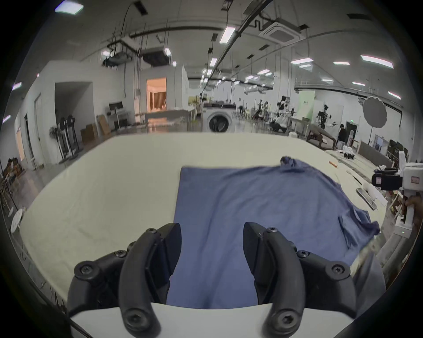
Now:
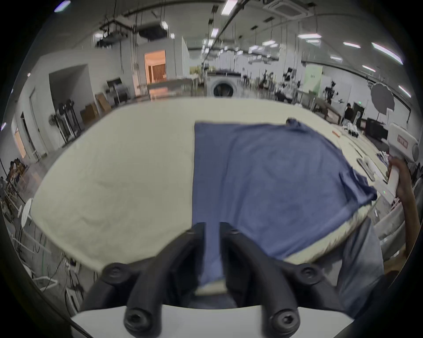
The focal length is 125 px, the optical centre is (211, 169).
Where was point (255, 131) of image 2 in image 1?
[246, 177]
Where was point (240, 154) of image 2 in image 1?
[226, 210]
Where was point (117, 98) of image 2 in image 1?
[117, 123]
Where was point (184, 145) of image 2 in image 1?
[167, 196]
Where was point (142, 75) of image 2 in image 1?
[143, 101]
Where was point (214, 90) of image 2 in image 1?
[210, 122]
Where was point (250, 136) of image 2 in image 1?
[239, 185]
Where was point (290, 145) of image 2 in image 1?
[285, 190]
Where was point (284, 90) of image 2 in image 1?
[279, 120]
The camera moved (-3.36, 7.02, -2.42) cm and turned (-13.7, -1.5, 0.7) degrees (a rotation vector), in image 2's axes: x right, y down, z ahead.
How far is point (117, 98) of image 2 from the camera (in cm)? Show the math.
Same point in image 1: (117, 123)
Lens distortion: too large to triangulate
Depth ≈ 386.6 cm
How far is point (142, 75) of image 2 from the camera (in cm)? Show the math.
Same point in image 1: (143, 101)
Lens distortion: too large to triangulate
Depth ≈ 461.3 cm
